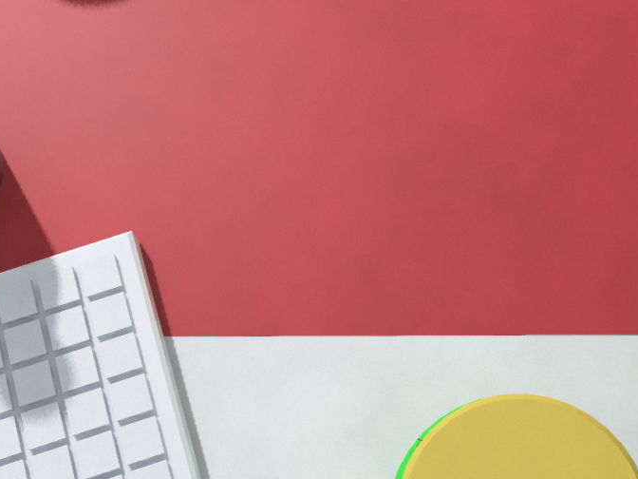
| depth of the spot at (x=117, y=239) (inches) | 18.9 |
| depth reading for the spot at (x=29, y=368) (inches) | 18.1 |
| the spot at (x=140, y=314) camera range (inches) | 18.3 |
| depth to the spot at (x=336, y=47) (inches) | 20.4 |
